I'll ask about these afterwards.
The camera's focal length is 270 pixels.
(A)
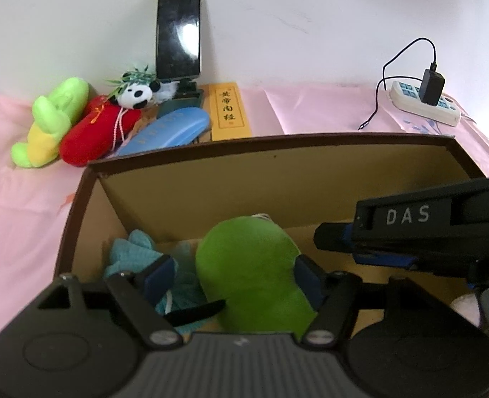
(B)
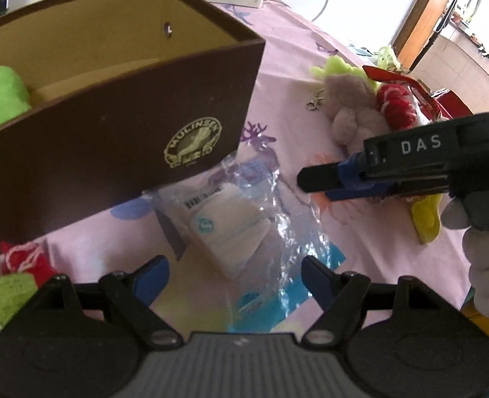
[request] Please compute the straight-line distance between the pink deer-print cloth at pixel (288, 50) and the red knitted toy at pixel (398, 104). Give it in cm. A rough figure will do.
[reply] 22 centimeters
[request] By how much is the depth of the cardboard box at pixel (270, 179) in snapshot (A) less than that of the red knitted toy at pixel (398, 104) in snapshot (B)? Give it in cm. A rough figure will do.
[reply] 3 centimeters
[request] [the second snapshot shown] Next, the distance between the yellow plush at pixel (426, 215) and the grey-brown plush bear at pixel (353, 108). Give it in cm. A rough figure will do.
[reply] 14 centimeters
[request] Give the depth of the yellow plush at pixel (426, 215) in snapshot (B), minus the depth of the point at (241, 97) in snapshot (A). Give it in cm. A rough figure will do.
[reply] -22 centimeters
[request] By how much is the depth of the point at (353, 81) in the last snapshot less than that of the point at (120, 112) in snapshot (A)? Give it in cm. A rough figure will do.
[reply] 11 centimeters
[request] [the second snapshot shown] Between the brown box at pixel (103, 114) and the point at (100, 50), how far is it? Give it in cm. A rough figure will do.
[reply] 22 centimeters
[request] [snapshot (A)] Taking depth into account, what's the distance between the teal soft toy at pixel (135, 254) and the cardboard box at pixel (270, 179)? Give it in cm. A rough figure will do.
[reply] 12 centimeters
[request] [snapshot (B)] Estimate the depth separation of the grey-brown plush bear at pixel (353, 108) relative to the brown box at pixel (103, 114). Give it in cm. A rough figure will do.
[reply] 15 centimeters
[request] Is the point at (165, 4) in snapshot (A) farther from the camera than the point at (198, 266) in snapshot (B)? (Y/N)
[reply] Y
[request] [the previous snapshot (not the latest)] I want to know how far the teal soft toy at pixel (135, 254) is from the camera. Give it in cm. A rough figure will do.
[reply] 17 centimeters
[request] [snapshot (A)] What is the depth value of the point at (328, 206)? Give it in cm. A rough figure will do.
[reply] 24 centimeters
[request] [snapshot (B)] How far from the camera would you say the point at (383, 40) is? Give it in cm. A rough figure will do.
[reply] 105 centimeters
